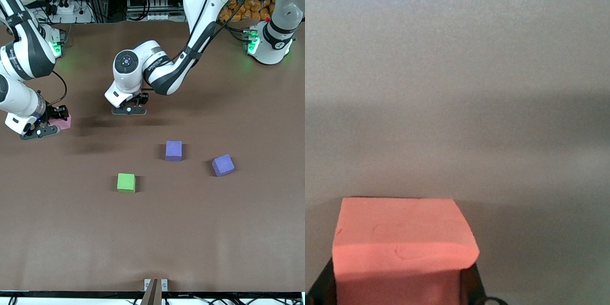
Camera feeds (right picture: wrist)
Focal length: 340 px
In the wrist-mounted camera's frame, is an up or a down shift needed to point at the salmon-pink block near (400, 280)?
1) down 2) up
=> 2
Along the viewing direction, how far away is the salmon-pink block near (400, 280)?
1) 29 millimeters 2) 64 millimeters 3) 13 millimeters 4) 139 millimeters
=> 4
